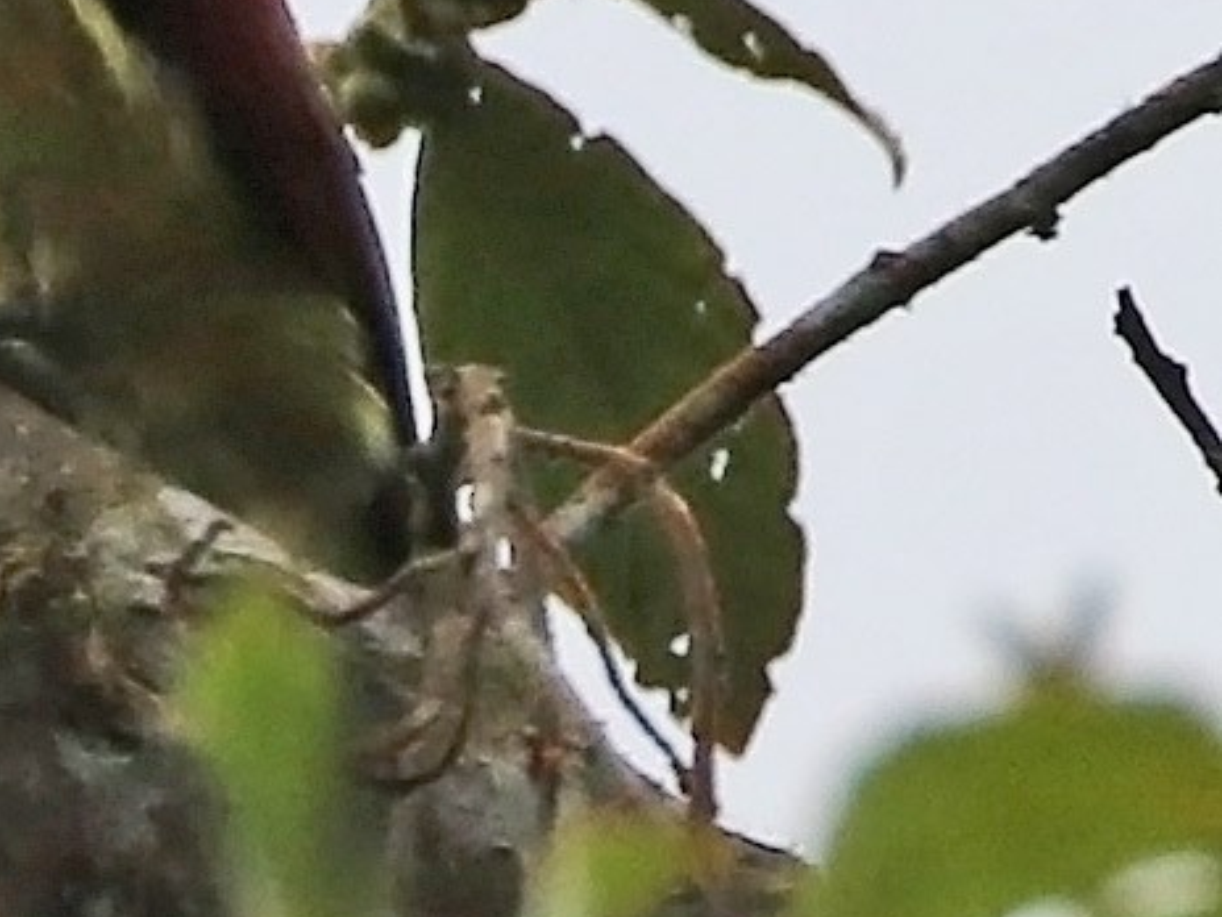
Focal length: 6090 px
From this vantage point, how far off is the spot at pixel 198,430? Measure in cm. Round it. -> 78 centimetres
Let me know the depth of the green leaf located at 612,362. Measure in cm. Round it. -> 72 centimetres
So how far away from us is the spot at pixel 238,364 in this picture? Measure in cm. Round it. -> 78 centimetres
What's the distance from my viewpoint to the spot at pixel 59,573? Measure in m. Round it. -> 0.54 metres
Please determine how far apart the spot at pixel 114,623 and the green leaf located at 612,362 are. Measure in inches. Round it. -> 8 inches
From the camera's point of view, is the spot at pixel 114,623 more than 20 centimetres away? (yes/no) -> yes
